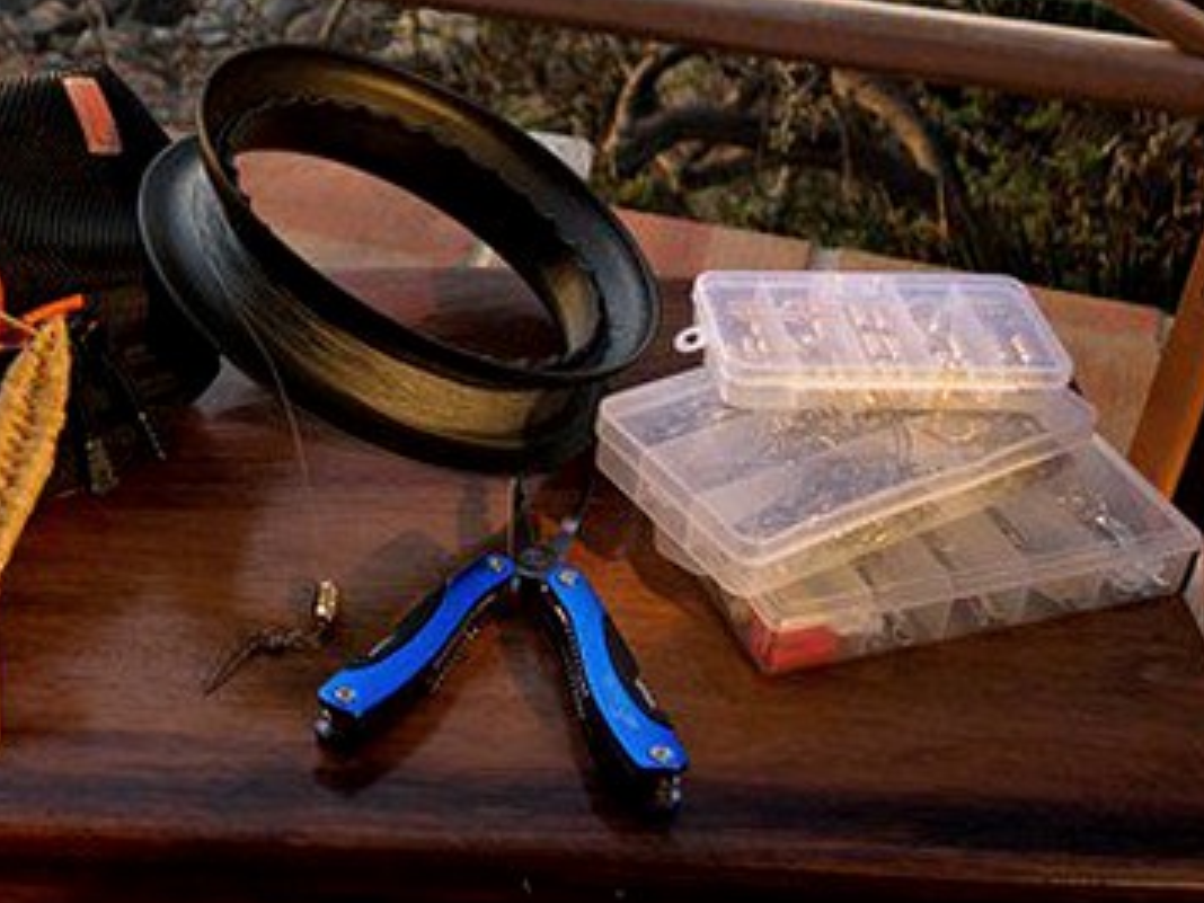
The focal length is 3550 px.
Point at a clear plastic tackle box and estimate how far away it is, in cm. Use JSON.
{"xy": [979, 563], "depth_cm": 133.7}
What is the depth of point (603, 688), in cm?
129.1
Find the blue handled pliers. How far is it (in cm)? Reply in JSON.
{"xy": [569, 627], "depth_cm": 132.3}
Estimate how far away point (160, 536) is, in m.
1.380
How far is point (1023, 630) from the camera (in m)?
1.342
